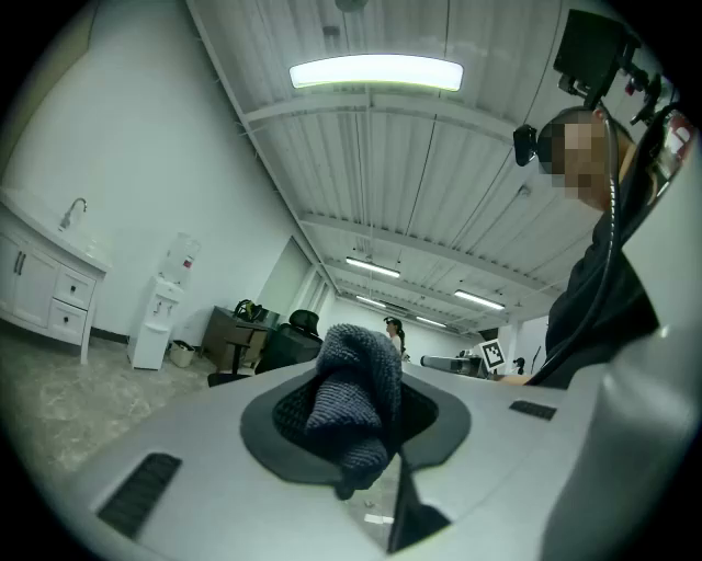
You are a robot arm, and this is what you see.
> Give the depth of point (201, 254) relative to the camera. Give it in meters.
roughly 1.60 m
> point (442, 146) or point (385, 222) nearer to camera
point (442, 146)
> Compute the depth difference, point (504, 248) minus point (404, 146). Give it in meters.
roughly 0.54 m
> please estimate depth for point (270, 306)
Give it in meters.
roughly 3.48 m
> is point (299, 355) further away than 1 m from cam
yep
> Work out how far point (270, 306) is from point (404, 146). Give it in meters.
roughly 3.72 m
